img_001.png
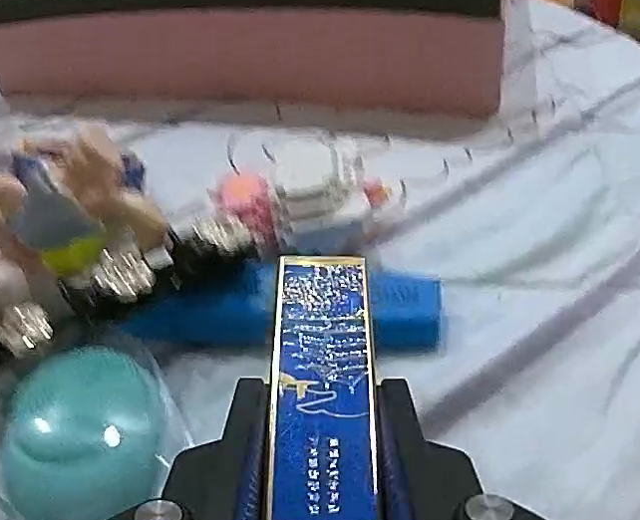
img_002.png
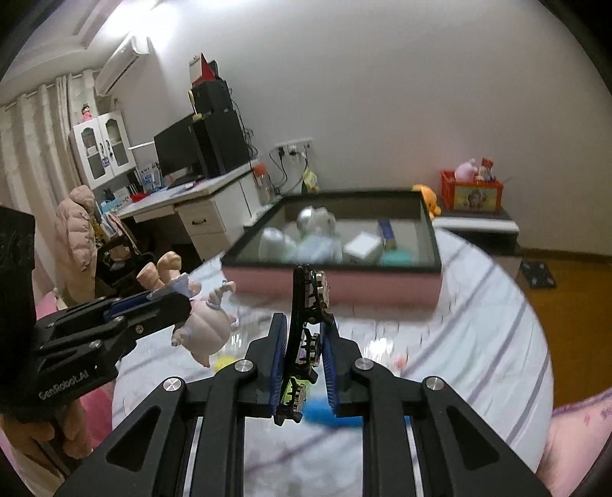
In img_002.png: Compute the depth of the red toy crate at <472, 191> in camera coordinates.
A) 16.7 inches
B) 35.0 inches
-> B
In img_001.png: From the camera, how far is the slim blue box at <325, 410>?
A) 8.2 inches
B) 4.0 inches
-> B
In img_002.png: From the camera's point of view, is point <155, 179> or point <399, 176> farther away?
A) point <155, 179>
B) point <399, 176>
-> A
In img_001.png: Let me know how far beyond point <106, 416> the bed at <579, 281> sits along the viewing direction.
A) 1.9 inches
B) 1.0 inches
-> A
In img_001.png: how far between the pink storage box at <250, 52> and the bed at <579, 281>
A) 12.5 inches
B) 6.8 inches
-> B
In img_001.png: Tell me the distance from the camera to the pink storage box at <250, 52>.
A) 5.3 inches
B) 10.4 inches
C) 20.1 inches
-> B
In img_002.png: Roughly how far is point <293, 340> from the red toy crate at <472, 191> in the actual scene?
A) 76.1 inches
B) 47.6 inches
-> B
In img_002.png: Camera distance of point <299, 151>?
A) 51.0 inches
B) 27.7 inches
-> A
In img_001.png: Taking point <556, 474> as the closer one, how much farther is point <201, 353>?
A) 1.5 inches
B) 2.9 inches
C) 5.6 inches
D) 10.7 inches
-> A
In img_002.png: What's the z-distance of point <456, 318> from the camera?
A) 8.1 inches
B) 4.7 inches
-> A
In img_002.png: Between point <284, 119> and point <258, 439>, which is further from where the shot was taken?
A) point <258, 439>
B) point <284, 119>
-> B
